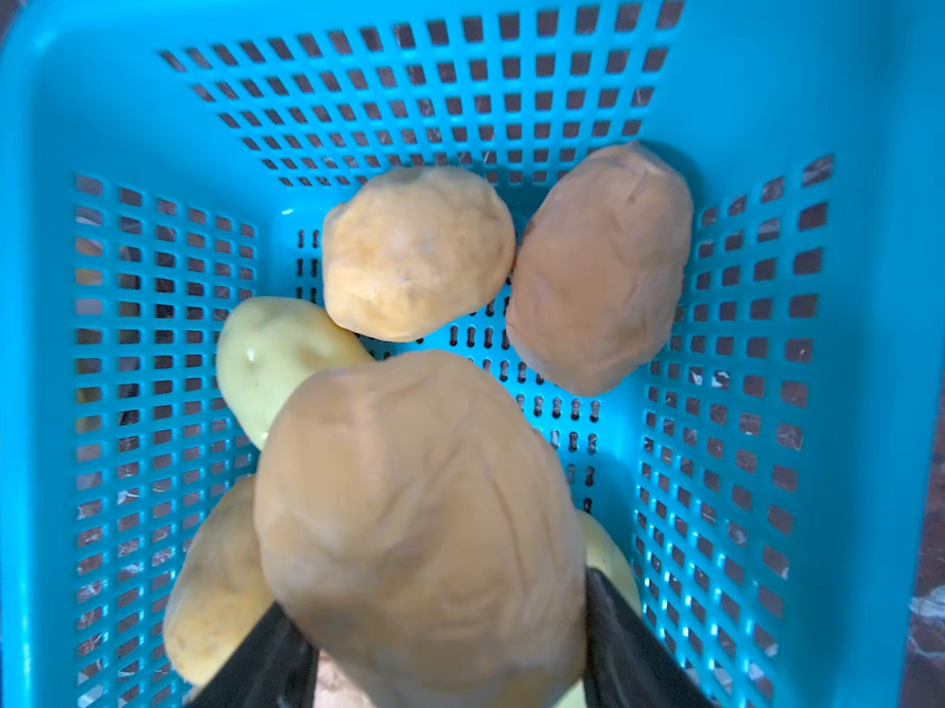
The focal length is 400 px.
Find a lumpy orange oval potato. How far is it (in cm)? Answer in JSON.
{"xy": [608, 237], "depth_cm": 13.4}
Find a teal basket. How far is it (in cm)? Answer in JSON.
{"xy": [194, 121], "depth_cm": 16.3}
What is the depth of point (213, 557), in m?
0.160
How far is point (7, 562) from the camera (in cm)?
14.2
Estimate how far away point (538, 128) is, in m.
0.153
